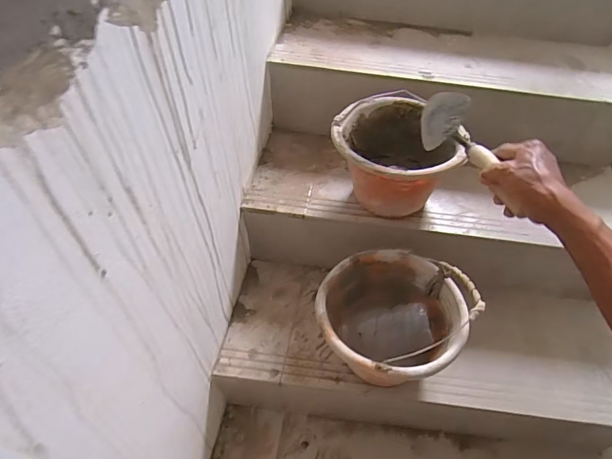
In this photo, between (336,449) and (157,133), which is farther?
(336,449)

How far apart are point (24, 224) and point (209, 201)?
0.355 meters

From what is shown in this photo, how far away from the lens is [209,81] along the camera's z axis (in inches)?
24.71

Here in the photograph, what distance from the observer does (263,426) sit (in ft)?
2.985

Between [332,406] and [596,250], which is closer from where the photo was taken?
[596,250]

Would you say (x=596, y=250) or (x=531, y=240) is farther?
(x=531, y=240)

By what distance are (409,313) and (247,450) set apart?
0.457 meters

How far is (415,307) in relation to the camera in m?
0.746

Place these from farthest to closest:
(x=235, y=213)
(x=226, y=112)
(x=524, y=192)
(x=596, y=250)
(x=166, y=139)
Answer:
(x=235, y=213) > (x=226, y=112) > (x=166, y=139) > (x=524, y=192) > (x=596, y=250)

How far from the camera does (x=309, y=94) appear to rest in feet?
3.042

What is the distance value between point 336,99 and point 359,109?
13.1 cm

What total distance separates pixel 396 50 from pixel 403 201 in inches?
15.81

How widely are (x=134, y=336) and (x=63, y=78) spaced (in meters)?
0.293

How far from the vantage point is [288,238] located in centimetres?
98.9

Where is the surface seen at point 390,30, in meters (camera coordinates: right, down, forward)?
(0.210, -0.488, 0.993)

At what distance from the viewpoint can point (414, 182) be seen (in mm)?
723

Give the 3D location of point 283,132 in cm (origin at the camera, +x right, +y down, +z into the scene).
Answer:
(-5.0, -23.3, 99.9)

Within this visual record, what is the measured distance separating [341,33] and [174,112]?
0.577 meters

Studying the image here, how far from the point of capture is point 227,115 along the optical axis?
0.716 metres

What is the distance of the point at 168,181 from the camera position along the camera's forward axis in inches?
21.75

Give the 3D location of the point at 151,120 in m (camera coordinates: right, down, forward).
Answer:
(-0.173, -0.124, 0.493)

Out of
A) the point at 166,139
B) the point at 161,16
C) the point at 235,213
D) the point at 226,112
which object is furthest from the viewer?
the point at 235,213

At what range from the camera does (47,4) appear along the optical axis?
1.081ft
